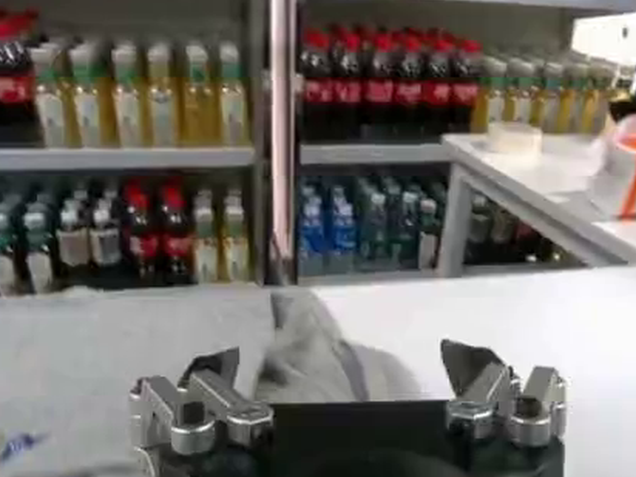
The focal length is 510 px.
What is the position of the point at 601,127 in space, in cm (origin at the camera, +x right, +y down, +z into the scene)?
(72.6, -28.4, 128.6)

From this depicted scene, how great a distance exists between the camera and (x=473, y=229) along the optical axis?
4.340ft

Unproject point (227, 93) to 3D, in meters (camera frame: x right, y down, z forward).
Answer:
(-0.189, -0.305, 1.088)

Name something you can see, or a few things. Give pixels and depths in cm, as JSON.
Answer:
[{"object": "shirt", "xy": [311, 351], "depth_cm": 36.2}]

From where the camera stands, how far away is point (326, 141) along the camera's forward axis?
1170mm

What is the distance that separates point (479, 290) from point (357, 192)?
0.882 m

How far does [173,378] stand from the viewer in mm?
329

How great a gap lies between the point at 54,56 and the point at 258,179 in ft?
1.527

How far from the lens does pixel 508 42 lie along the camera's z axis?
1.507 metres

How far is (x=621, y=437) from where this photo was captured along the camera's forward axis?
29.7 centimetres

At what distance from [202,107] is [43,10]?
0.519 metres

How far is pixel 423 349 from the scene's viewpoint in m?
0.369

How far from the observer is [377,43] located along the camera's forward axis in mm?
1146

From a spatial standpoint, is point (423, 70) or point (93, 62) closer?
point (93, 62)

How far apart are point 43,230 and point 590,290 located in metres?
1.080

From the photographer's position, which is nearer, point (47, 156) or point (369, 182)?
point (47, 156)

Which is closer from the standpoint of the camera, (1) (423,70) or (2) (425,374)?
(2) (425,374)

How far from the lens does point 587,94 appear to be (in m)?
1.254
